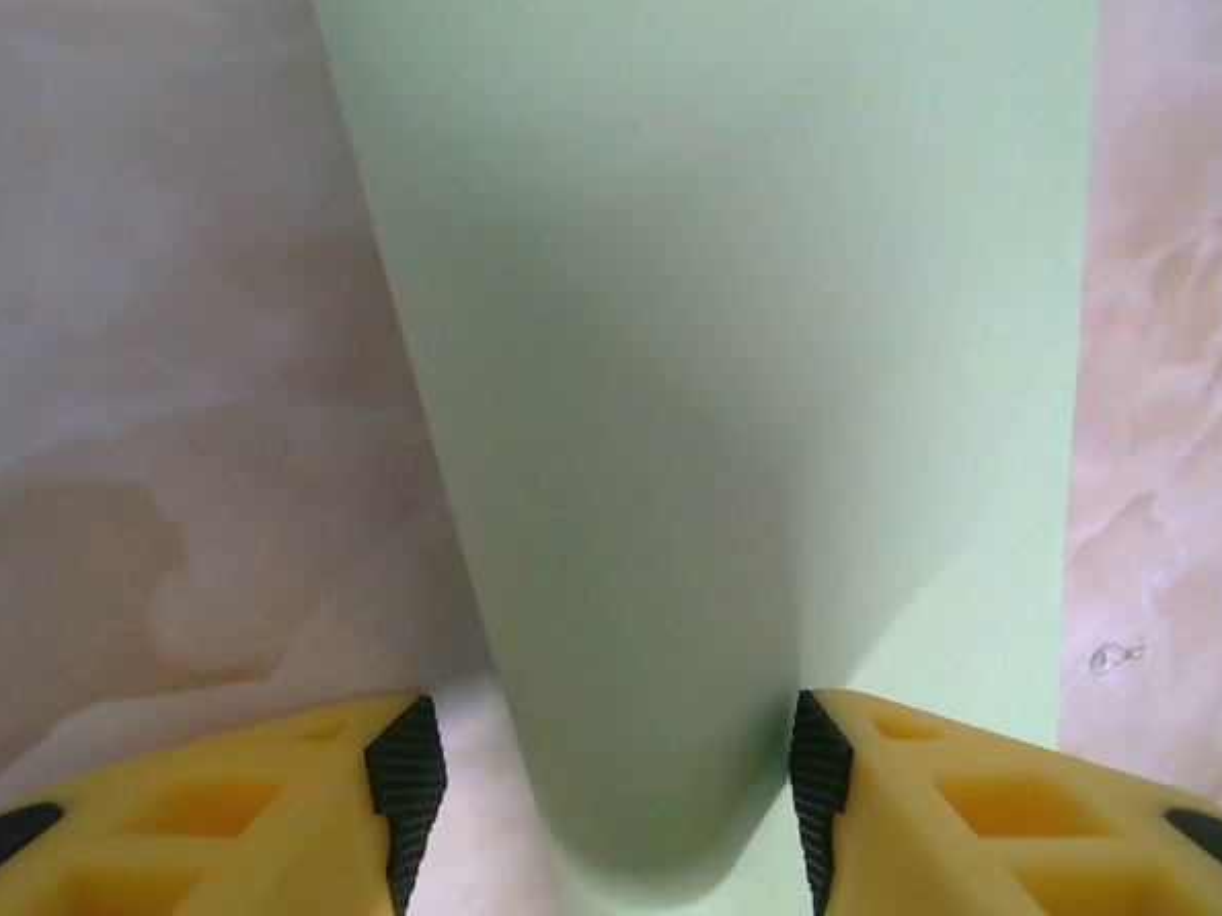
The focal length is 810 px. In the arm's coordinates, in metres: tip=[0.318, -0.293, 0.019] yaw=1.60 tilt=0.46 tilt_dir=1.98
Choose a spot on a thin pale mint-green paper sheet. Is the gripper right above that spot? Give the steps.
Thin pale mint-green paper sheet: at (728, 196)
Going straight down, the gripper lands at: (596, 707)
Gap right in the image ~ 0.014 m
Gap up in the image ~ 0.060 m
Image right, in the arm's axes = (cos(yaw), sin(yaw)) = (cos(1.60), sin(1.60)) = (-0.029, 1.000)
Image up, in the arm's axes = (-sin(yaw), cos(yaw)) = (-1.000, -0.029)
Move = gap right * image right + gap up * image up = 0.014 * (-0.029, 1.000) + 0.060 * (-1.000, -0.029) = (-0.060, 0.012) m
New position = tip + move = (0.318, -0.293) + (-0.060, 0.012) = (0.258, -0.281) m
Distance to move = sqrt((-0.060)**2 + 0.012**2) = 0.061 m
Lined up (within 0.02 m)? 0.061 >= 0.02, so no
